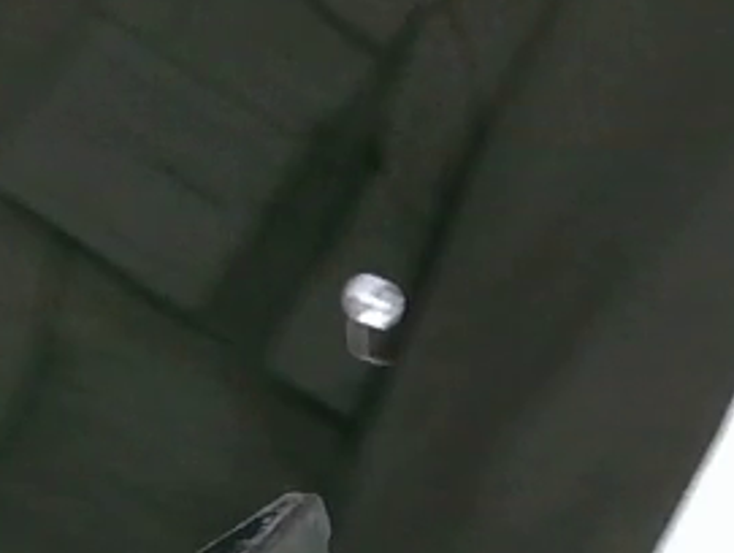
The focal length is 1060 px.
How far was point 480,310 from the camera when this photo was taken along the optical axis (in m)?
0.262

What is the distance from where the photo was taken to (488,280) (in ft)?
0.856

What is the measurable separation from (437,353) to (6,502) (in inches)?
5.11

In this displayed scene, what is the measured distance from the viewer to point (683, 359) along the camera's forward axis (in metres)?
0.258

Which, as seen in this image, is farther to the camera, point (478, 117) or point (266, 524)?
point (478, 117)

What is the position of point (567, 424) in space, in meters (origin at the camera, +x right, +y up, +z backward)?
(0.051, -0.037, -0.263)

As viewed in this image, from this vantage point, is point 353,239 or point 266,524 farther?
point 353,239

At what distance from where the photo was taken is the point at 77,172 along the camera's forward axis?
11.08 inches

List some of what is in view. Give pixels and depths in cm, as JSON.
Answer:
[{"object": "small silver button", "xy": [372, 307], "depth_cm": 25.0}, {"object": "black cloth", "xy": [367, 90], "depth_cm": 27.0}]

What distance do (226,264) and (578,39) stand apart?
0.336ft

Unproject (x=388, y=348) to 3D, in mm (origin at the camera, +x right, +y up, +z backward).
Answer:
(6, -17, -256)

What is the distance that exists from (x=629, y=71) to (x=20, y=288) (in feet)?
0.545

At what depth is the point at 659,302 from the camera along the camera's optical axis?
0.257 meters

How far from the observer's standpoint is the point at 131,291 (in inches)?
11.38

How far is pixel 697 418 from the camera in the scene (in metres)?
0.259

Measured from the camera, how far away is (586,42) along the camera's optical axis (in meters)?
0.259

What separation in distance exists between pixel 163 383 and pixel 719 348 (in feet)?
0.478
